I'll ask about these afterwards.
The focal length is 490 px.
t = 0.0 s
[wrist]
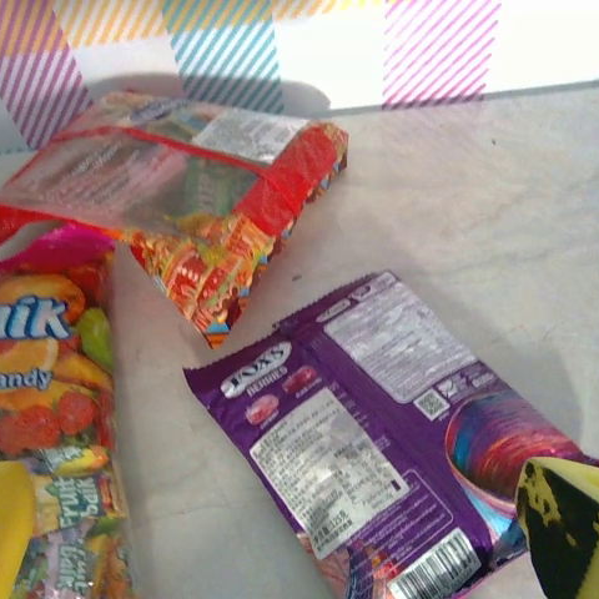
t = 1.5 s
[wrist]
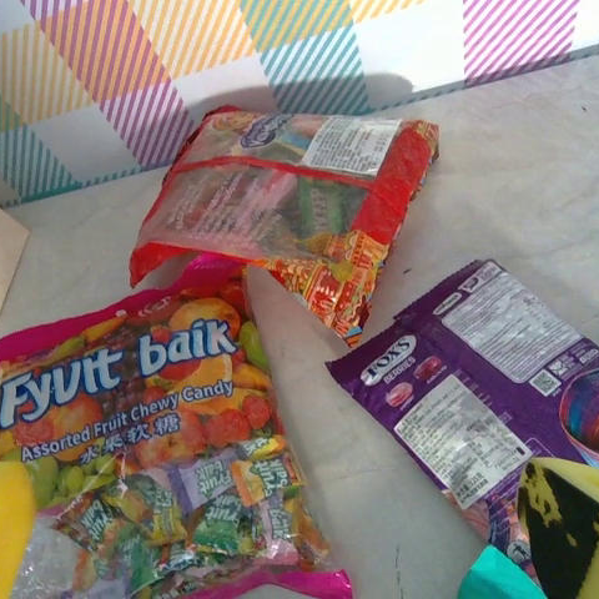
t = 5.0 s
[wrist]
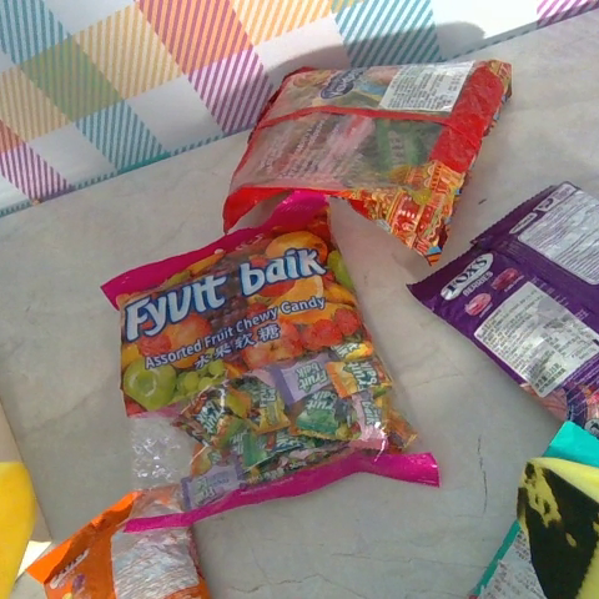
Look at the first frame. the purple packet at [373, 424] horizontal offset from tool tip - Right: 4.7 cm.
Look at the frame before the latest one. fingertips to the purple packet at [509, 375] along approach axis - 16.5 cm.
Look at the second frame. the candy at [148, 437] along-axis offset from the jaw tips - 15.9 cm.
